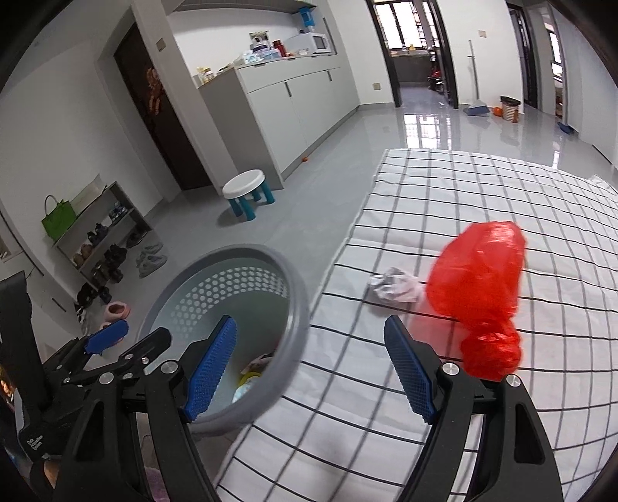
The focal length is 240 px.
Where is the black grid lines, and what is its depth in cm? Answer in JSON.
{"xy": [483, 185], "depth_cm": 31.0}
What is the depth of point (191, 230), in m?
1.52
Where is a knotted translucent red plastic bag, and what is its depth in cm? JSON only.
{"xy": [479, 290], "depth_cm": 14.1}
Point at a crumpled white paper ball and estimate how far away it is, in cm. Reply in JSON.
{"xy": [392, 288], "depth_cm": 21.3}
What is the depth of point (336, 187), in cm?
132.3
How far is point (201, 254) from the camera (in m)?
1.26
